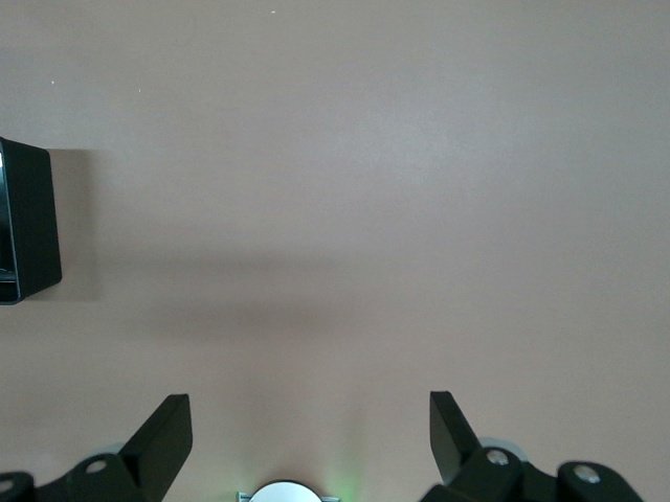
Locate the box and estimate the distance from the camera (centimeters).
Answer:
(26,225), 59.1 centimeters

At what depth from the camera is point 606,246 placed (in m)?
0.637

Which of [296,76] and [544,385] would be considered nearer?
[296,76]

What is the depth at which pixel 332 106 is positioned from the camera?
62.2 cm

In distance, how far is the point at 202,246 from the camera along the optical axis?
2.179 ft

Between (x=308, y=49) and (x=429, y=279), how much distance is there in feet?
1.326

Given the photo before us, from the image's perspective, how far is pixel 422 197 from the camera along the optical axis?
2.091 feet

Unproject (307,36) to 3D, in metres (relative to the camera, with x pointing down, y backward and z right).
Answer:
(-0.327, -0.607, -0.046)

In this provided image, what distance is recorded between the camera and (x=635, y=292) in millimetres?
646

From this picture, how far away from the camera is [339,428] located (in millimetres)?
704

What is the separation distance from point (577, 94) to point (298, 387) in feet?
2.107

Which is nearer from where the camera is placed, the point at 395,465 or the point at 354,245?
the point at 354,245

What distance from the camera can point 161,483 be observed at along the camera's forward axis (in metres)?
0.122

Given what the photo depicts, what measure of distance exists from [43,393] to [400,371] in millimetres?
635

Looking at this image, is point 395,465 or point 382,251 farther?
point 395,465

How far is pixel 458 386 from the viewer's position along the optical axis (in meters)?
0.683

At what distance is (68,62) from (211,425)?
0.641 metres

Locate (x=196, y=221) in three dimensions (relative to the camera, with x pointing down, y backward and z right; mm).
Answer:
(-51, -658, -230)
